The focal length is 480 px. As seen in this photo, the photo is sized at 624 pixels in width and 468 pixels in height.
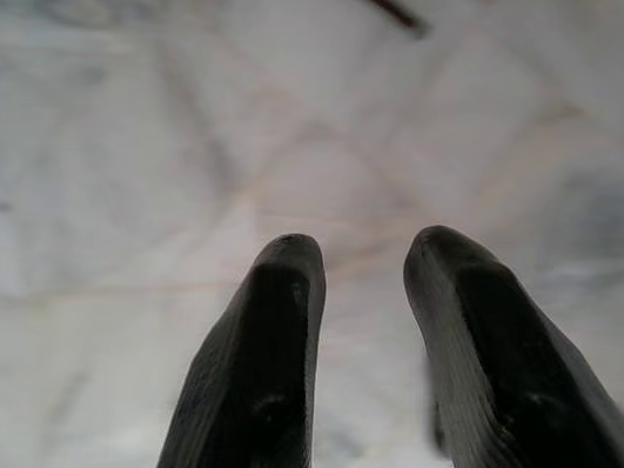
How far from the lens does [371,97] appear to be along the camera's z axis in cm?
75.9

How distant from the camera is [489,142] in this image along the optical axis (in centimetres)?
74.8

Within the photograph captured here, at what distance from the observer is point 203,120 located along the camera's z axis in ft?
2.563

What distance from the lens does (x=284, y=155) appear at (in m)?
0.761

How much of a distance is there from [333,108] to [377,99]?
74 millimetres

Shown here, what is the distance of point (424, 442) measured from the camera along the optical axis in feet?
2.109

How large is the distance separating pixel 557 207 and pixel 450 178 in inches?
6.95

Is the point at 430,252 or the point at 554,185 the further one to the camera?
the point at 554,185

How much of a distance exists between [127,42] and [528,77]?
2.203 feet

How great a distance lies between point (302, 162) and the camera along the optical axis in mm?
757

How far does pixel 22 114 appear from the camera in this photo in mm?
833

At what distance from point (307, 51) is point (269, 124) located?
13.6 cm

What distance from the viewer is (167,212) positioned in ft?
2.560

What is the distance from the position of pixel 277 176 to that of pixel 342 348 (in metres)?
0.282

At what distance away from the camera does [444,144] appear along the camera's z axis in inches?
29.52

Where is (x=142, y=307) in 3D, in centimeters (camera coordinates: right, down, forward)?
(-27.0, 11.7, 77.8)

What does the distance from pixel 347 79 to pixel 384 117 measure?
0.285ft

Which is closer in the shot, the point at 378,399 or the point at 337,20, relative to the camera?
the point at 378,399

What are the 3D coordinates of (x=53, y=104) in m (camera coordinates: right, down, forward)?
(-0.442, -0.223, 0.825)

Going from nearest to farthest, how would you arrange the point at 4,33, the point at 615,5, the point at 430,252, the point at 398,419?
the point at 430,252
the point at 398,419
the point at 615,5
the point at 4,33

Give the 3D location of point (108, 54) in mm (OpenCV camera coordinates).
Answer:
(-347, -306, 816)

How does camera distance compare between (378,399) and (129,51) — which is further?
(129,51)

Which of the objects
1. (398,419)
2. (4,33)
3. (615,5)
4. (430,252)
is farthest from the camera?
(4,33)
